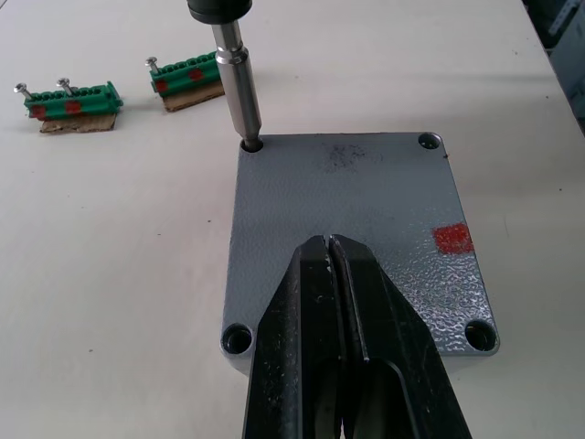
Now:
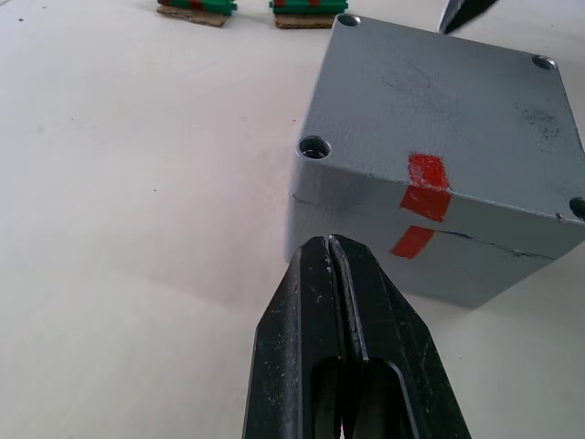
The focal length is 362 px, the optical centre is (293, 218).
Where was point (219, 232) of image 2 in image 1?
[165, 377]
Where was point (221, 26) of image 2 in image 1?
[112, 128]
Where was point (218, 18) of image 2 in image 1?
[107, 120]
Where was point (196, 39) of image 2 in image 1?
[90, 152]
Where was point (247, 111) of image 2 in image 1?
[160, 225]
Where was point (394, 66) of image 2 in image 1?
[273, 207]
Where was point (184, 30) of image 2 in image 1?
[74, 145]
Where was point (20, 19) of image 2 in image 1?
out of view
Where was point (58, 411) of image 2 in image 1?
out of view
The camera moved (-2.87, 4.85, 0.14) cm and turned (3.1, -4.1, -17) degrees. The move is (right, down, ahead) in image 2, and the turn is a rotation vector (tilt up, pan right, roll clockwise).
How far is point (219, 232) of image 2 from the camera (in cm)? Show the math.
Match in image 1: (165, 377)
Lens distortion: small
With the camera's turn undone = (165, 377) rotated by (-3.1, 4.1, 17) degrees = (148, 355)
Disparity in y = 355 − 232 = 123 px
Pixels from centre = 355 − 218 = 137 px
Depth = (focal length × move down − pixels from centre × move ahead) ÷ disparity = (362 × 4.85 − 137 × 0.14) ÷ 123 = (1755.7 − 19.18) ÷ 123 = 1736.52 ÷ 123 = 14.1 cm
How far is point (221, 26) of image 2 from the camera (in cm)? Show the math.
Match in image 1: (112, 128)
Lens distortion: small
With the camera's turn undone = (112, 128) rotated by (-3.1, 4.1, 17) degrees = (175, 108)
Disparity in y = 108 − 26 = 82 px
Pixels from centre = 108 − 218 = -110 px
Depth = (focal length × move down − pixels from centre × move ahead) ÷ disparity = (362 × 4.85 − (-110) × 0.14) ÷ 82 = (1755.7 − (-15.4)) ÷ 82 = 1771.1 ÷ 82 = 21.6 cm
